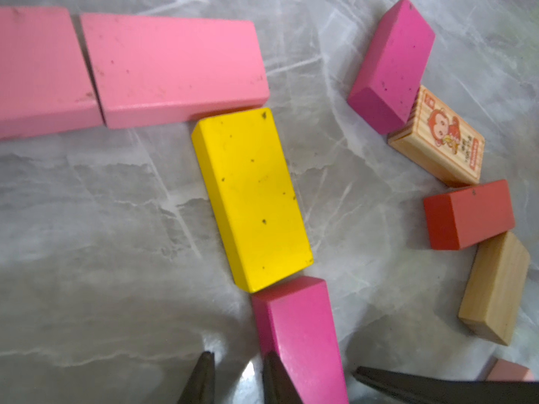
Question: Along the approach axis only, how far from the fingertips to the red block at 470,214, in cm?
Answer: around 6.7 cm

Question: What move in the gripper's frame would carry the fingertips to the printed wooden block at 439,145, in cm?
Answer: right 10.8 cm, then up 6.2 cm, then forward 7.7 cm

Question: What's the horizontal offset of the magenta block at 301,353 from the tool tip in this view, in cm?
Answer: right 2.4 cm

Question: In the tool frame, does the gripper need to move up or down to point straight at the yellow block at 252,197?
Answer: up

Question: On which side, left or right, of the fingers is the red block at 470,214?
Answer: right

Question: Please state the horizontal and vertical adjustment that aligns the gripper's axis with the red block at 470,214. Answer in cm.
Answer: right 13.0 cm, then up 2.8 cm

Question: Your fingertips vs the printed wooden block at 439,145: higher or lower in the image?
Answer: lower

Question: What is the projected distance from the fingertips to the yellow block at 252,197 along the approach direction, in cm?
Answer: around 2.5 cm

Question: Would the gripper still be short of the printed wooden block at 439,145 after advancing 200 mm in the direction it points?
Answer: no

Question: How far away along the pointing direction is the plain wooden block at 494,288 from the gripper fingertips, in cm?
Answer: around 5.5 cm

